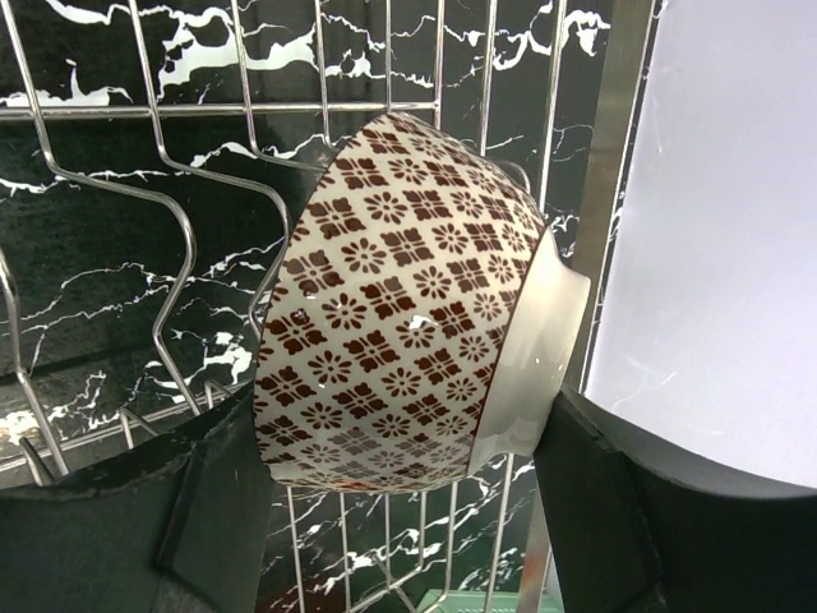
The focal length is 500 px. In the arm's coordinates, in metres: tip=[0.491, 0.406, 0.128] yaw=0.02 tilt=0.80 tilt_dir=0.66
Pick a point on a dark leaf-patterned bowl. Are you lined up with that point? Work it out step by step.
Dark leaf-patterned bowl: at (427, 309)
Spot straight below the gripper: (254, 278)
Error right in the picture ≈ -0.022 m, ignoring height (the point only appears right of the landing spot because of the viewpoint)
Error up in the picture ≈ 0.039 m, ignoring height (the point only appears below the landing spot because of the viewpoint)
Picture right, in the arm's axes = (cos(yaw), sin(yaw)) = (cos(0.02), sin(0.02)) = (1.000, 0.020)
Picture up, in the arm's axes = (-sin(yaw), cos(yaw)) = (-0.020, 1.000)
Move = error right × picture right + error up × picture up = -0.022 × (1.000, 0.020) + 0.039 × (-0.020, 1.000) = (-0.023, 0.039) m
Target = tip + move = (0.491, 0.406) + (-0.023, 0.039) = (0.468, 0.445) m
Length of the move = √((-0.023)² + 0.039²) = 0.045 m
Lined up (within 0.02 m)? 0.045 ≥ 0.02, so no
